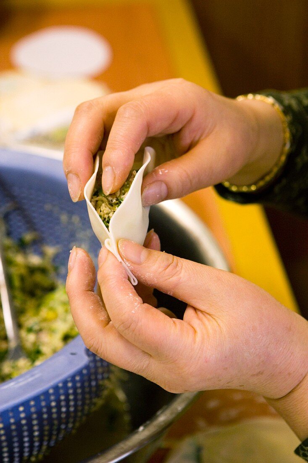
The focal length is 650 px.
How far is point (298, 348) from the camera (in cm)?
29.8
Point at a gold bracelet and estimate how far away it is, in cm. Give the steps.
Pixel: (282, 156)
Edges: (256, 190), (275, 100)
Apparent size = √((275 − 256)² + (190 − 100)²) = 92 px
Actual size ≈ 6.0 cm
Distance from the camera = focal length × actual size / apparent size = 650 × 6.0 / 92 = 42.4 cm
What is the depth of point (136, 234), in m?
0.318
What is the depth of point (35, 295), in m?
0.428
